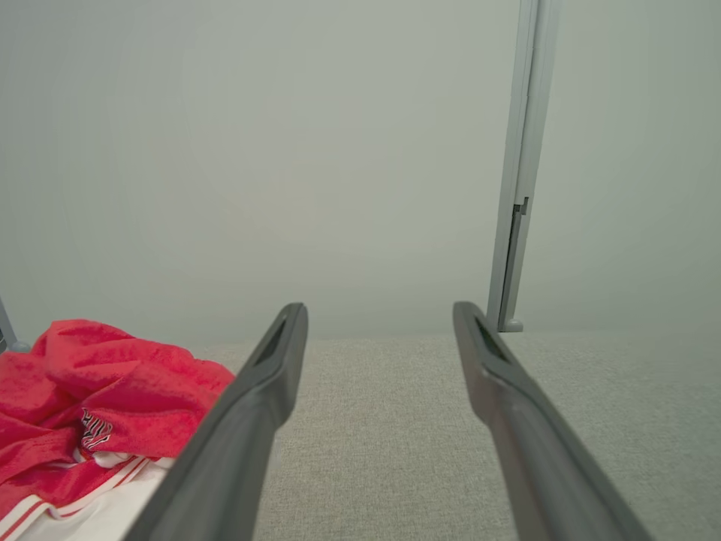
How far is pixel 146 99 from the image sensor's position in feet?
2.01

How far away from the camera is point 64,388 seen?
0.26m

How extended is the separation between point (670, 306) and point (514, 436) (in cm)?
96.4

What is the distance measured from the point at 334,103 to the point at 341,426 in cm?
51.7

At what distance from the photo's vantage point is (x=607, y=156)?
66.2 centimetres

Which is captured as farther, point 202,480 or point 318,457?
point 318,457

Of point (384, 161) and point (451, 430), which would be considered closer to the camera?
point (451, 430)

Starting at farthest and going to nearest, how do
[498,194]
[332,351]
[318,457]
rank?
[498,194], [332,351], [318,457]

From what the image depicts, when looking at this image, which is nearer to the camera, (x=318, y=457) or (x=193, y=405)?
(x=193, y=405)

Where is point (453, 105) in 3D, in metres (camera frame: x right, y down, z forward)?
(0.159, -0.282, 0.630)

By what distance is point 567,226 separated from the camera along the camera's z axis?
2.321ft

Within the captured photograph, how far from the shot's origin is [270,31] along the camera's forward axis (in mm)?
588

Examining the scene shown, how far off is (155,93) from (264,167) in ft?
0.64

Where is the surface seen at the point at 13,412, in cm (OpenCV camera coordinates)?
(-22.8, 9.3, 24.4)

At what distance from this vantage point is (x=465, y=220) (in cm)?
69.4

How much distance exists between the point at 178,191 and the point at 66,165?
182 millimetres

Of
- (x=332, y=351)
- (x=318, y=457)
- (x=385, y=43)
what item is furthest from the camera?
(x=385, y=43)

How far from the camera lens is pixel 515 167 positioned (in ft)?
2.20

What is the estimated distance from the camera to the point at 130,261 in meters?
0.70

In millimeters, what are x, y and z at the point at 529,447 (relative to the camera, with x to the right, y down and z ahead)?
(30, 31, 61)

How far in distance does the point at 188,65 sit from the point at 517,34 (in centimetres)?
53.2

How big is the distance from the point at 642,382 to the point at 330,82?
0.60m

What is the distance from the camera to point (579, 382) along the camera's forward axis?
1.153 feet
